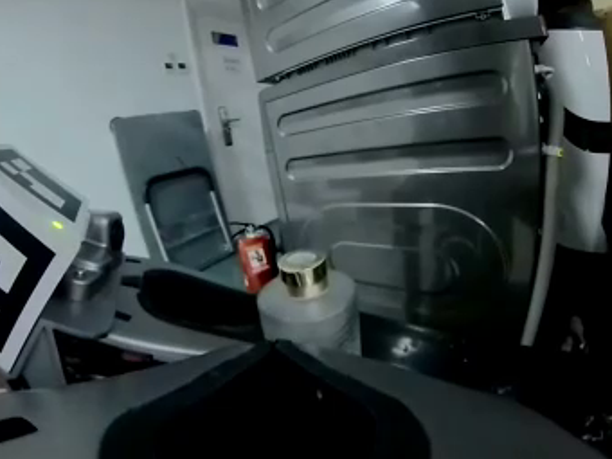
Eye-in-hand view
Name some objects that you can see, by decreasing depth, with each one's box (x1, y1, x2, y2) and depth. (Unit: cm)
- red fire extinguisher: [234, 225, 277, 293], 95.7 cm
- metal appliance panel: [261, 25, 542, 333], 39.4 cm
- clear glass bottle: [257, 250, 360, 355], 15.2 cm

